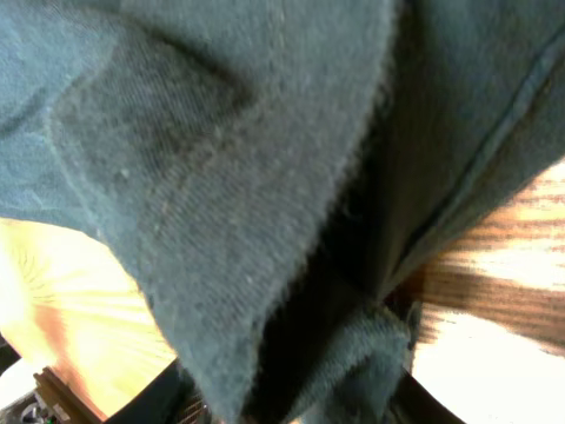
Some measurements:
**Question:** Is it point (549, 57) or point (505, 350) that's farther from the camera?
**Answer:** point (505, 350)

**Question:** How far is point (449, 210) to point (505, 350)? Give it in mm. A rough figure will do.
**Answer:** 40 mm

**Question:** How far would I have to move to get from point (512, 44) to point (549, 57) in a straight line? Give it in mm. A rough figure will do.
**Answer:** 7 mm

